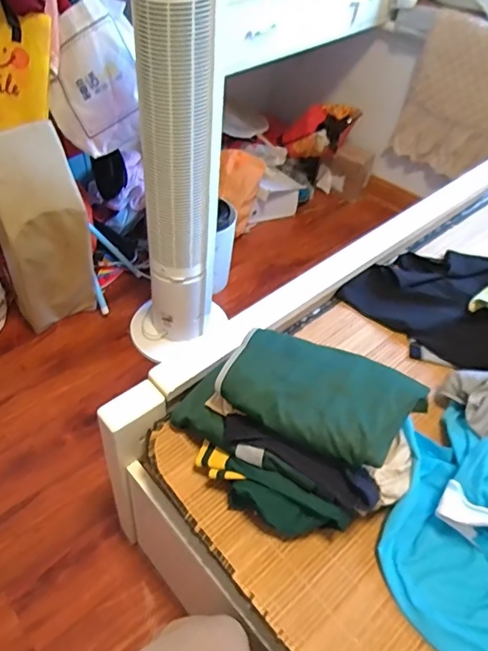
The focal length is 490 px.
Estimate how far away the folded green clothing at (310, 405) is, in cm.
66.5
